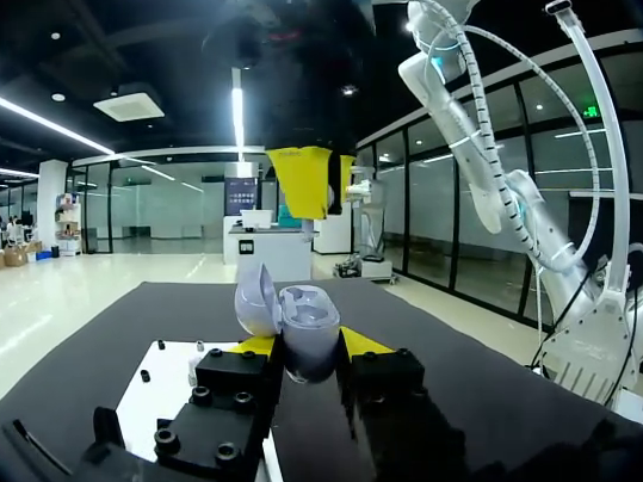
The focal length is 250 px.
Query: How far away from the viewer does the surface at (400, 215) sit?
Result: Close to 3.533 meters.
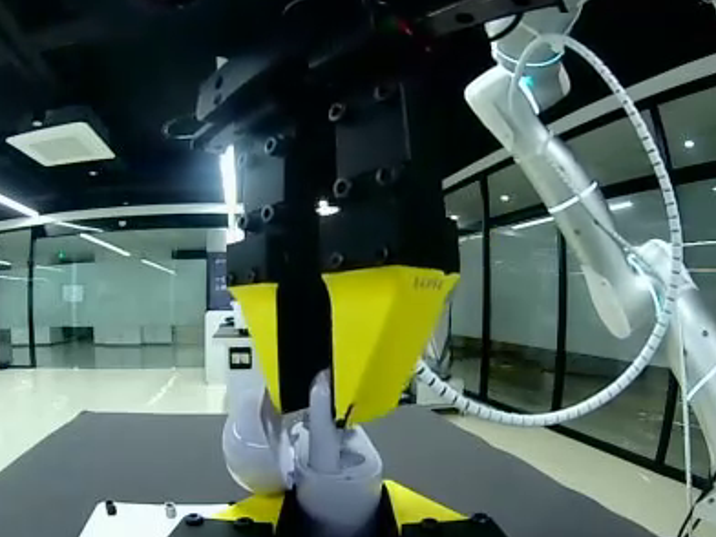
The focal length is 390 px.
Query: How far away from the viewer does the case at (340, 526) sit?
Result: Close to 0.084 meters.
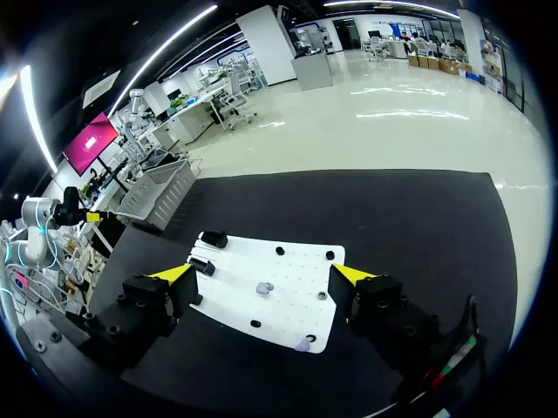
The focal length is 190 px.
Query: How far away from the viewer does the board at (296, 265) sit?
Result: Close to 0.265 meters.
